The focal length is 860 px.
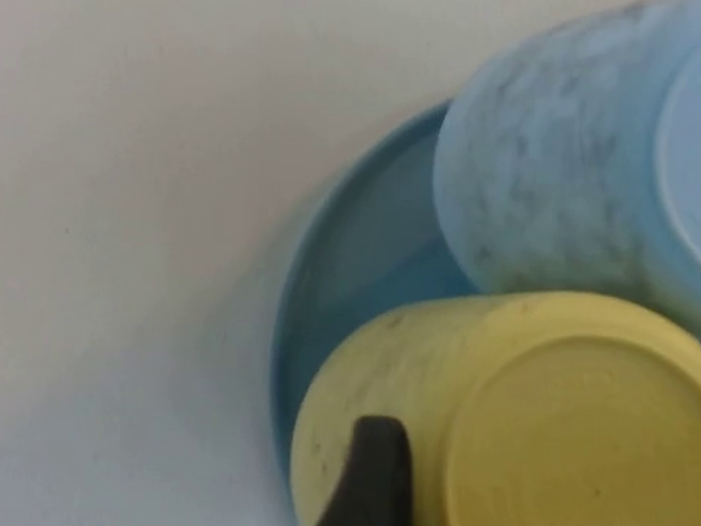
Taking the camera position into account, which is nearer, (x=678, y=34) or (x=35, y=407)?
(x=678, y=34)

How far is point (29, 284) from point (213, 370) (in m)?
0.062

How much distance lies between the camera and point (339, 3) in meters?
0.287

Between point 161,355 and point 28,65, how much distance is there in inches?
4.02

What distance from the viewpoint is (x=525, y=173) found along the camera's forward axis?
7.22 inches

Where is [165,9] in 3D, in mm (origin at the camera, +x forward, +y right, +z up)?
(282, -60, 83)

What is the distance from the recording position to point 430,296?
0.274 metres

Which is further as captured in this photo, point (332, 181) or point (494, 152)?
point (332, 181)

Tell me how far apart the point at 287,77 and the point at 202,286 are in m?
0.074

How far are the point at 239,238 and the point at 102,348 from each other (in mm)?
54

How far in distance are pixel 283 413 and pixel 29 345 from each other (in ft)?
0.261

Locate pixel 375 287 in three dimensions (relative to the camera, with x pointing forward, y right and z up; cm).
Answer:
(27.3, 0.8, -0.8)

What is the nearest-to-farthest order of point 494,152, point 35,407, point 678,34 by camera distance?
point 678,34, point 494,152, point 35,407

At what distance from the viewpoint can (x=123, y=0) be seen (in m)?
0.281

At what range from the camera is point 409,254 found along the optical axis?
27.5cm

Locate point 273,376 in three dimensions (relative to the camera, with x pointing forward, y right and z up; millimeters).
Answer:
(265, -24, -35)

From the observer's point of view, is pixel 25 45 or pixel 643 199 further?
pixel 25 45

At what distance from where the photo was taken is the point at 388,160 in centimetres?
27.9

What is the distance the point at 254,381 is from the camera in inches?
10.50

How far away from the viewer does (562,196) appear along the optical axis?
173 mm

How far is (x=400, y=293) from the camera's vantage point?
27.3cm

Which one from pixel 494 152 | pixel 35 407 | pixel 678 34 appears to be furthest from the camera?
pixel 35 407
